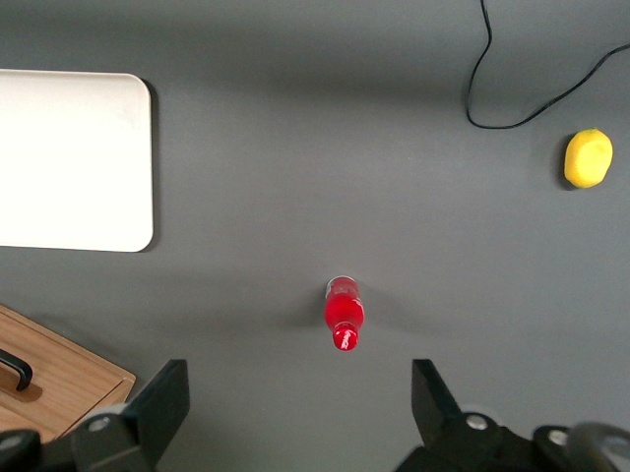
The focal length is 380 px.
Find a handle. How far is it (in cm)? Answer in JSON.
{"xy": [7, 359], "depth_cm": 49.4}
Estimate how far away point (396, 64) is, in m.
0.56
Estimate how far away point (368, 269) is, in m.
0.60
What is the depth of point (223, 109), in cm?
57.2
